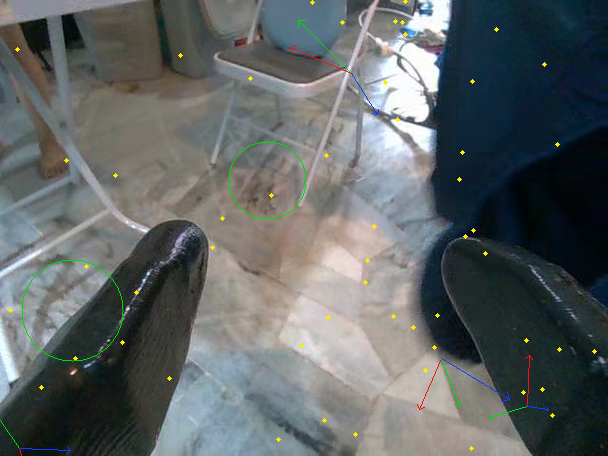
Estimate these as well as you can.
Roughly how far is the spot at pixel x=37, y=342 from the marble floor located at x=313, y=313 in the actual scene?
62.6 cm.
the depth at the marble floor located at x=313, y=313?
95.6 cm.
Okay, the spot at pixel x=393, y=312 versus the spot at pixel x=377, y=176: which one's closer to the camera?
The spot at pixel x=393, y=312.
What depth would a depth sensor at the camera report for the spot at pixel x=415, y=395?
83.4 cm.
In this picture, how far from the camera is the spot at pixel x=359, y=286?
102.7 cm.
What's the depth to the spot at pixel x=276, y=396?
81.5 cm.
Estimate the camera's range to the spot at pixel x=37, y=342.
85.9 cm.
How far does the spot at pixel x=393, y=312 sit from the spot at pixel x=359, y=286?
11.0 cm.
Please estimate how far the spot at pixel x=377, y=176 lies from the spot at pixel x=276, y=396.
84.6 cm.
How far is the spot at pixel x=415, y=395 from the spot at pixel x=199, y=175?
94.5 cm.
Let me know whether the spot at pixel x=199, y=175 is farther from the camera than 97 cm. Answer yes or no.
Yes.
